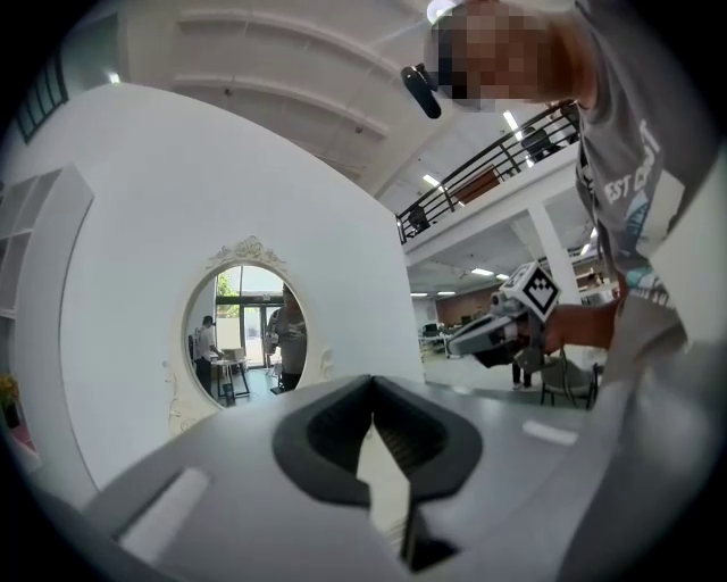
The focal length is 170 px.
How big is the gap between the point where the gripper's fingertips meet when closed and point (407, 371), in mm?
958

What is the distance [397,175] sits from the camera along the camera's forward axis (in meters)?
3.824

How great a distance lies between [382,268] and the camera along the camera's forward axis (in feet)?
3.351

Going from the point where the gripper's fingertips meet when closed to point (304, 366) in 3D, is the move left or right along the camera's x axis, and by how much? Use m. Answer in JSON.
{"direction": "left", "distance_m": 0.245}

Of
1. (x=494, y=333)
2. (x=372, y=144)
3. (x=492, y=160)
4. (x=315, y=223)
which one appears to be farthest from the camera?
(x=372, y=144)

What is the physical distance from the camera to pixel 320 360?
64.2 cm

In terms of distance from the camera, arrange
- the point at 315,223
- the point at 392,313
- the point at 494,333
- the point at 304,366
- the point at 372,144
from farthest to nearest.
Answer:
the point at 372,144 > the point at 392,313 > the point at 315,223 > the point at 304,366 > the point at 494,333

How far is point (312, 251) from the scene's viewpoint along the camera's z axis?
0.765 m

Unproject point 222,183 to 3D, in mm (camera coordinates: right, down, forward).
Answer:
(-671, -504, 578)

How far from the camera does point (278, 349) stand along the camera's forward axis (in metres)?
0.621

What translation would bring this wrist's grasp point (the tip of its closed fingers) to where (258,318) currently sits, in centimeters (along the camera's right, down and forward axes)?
(-43.7, 5.5, 50.2)

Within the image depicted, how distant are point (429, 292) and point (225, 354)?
5.531 metres

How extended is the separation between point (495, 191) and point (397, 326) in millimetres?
2485

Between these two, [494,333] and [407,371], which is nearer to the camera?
[494,333]

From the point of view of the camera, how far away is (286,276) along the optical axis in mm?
644

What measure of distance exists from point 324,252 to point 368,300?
0.331 metres

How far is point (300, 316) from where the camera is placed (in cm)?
65.5

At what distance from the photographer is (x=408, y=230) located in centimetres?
380.3

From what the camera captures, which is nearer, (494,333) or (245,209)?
(494,333)

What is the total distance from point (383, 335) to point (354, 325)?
18.5 cm

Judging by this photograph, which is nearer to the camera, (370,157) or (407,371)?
(407,371)

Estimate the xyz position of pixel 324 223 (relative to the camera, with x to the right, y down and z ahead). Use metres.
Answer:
(-0.220, -0.358, 0.849)

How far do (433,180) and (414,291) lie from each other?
3568 mm

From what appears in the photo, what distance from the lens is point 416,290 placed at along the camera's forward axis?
534.6 centimetres

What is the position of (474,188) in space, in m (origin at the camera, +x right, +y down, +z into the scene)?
(1.873, -1.800, 2.424)

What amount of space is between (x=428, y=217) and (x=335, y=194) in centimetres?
305.5

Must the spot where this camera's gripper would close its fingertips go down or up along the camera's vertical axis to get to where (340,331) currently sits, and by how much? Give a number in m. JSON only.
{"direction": "down", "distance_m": 0.124}
